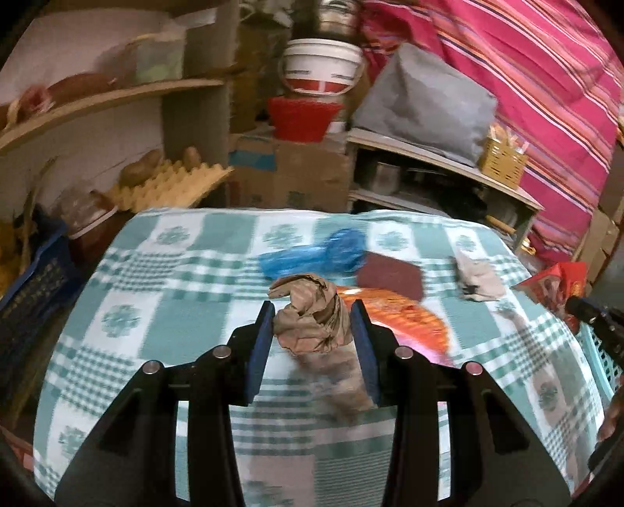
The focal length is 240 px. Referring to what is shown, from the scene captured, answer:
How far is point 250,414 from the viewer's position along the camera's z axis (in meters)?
0.143

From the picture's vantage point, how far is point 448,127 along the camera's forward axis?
2.046ft

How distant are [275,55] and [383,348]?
104.8 cm

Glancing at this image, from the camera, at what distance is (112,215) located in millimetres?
328

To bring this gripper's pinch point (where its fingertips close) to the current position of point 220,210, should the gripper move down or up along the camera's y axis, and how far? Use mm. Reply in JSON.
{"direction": "up", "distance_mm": 91}

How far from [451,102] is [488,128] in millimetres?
163

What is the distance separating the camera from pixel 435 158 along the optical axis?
2.026 ft

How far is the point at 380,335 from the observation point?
88 mm

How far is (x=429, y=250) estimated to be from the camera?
1.106 feet

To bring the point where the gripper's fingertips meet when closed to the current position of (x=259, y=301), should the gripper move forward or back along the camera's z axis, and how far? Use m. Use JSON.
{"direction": "forward", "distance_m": 0.103}

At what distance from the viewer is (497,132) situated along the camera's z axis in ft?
1.901

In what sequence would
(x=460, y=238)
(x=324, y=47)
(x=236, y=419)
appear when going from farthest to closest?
(x=324, y=47)
(x=460, y=238)
(x=236, y=419)

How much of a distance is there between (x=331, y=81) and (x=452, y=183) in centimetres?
63.0

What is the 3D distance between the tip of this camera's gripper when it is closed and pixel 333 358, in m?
0.076

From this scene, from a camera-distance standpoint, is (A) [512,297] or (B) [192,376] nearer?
(B) [192,376]

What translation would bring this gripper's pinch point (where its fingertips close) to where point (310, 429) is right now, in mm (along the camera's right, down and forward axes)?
(-1, 97, 9)

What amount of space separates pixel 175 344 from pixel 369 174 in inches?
30.97

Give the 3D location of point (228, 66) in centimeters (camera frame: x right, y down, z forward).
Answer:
(-21.8, -47.4, 46.9)

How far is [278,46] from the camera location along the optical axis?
27.83 inches

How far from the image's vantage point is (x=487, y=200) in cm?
76.9

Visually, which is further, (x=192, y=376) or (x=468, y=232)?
(x=468, y=232)

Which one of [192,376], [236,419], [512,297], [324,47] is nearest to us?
[192,376]

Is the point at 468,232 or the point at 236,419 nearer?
the point at 236,419

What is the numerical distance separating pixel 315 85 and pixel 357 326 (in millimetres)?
852

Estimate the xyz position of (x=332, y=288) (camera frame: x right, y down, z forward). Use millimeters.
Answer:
(11, 21, 125)

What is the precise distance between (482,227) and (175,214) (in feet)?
1.886

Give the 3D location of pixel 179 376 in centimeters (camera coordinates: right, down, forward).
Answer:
(-4.5, 4.4, 6.5)
